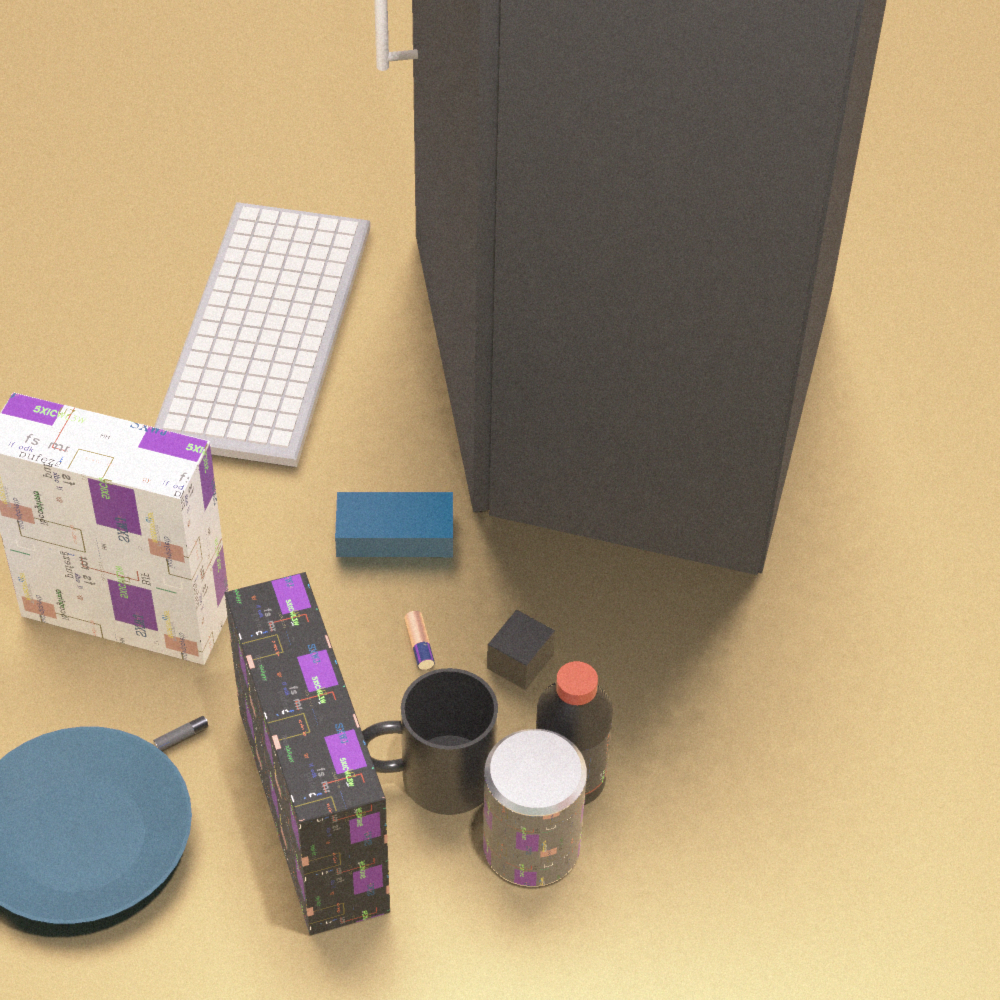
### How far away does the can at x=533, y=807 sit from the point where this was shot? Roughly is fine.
Roughly 1.6 m.

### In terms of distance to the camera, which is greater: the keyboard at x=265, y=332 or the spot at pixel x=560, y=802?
The keyboard at x=265, y=332.

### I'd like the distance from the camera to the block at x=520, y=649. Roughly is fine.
Roughly 1.8 m.

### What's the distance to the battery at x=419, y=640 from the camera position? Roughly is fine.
Roughly 1.8 m.

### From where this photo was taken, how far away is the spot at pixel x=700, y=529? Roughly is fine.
Roughly 1.8 m.

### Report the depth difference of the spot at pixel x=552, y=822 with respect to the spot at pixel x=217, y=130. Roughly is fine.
Roughly -0.6 m.

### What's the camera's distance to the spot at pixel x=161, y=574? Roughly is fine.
Roughly 1.7 m.

